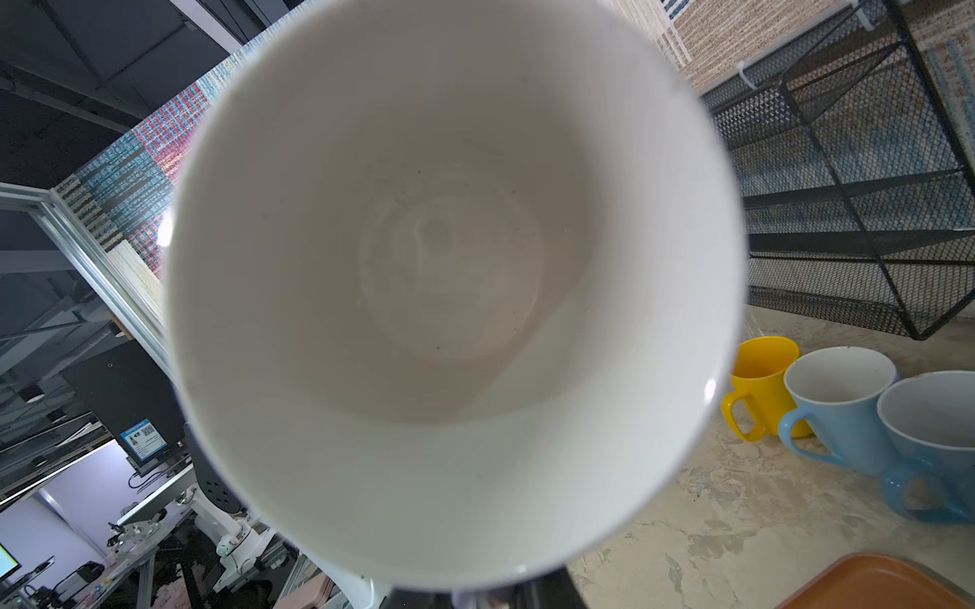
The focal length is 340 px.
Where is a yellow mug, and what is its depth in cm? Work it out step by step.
Position in the image: (767, 356)
Edge pixels: (747, 441), (779, 337)
Size in the image = √((779 − 747)² + (441 − 337)²) = 109 px
Actual size ≈ 13.2 cm
Depth = focal length × actual size / size in the image = 340 × 13.2 / 109 = 41.2 cm
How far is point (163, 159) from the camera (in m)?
0.638
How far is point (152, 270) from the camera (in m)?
0.662
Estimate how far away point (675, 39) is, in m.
0.560
